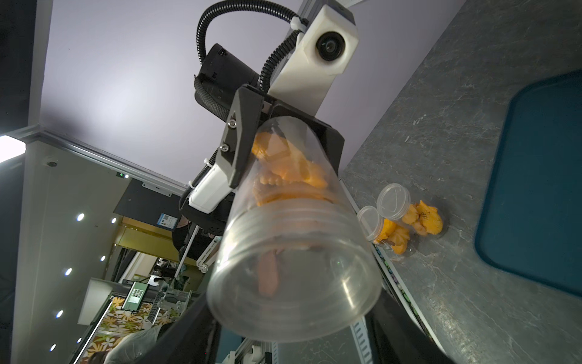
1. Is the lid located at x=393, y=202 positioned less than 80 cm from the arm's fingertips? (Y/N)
Y
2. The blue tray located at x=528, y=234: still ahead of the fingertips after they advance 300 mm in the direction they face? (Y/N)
N
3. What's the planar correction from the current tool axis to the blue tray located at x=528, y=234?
right by 33.5 cm, down by 11.0 cm
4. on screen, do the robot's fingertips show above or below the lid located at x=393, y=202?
below
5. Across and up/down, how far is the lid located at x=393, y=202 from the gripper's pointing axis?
right by 18.1 cm, down by 11.8 cm
